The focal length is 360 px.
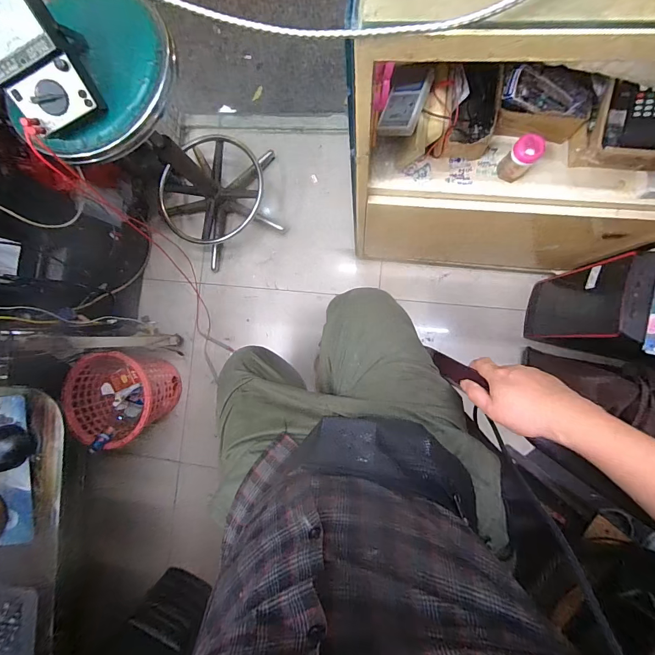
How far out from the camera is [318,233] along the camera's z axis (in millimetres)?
1200

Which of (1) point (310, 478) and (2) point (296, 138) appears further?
(2) point (296, 138)

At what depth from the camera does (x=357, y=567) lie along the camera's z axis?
0.339 metres

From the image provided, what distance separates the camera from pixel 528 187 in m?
0.644

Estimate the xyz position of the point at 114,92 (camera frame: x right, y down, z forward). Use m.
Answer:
(-0.353, -0.389, 0.556)

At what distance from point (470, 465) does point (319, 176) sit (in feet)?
3.360

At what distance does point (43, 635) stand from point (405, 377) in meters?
0.682

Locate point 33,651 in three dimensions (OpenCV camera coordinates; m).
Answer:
(-0.445, 0.488, 0.537)

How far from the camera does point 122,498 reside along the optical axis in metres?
1.186

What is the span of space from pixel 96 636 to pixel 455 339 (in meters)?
1.462

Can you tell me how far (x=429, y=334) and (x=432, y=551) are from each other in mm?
869

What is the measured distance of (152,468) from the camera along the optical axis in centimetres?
123.3

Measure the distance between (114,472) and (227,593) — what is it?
1.003 m

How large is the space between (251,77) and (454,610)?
1.709m

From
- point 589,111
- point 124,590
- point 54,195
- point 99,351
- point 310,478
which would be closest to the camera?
point 310,478

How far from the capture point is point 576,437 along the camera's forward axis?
0.398 metres

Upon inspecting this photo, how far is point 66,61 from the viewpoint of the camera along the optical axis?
48.4cm

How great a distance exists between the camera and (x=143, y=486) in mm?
1225

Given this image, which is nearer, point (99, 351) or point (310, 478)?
point (310, 478)

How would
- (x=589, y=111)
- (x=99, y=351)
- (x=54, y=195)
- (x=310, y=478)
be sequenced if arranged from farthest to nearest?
(x=99, y=351), (x=54, y=195), (x=589, y=111), (x=310, y=478)

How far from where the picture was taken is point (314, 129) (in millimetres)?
1248

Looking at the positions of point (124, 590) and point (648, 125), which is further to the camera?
point (124, 590)

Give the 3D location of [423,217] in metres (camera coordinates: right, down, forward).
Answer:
(0.293, -0.342, 1.095)
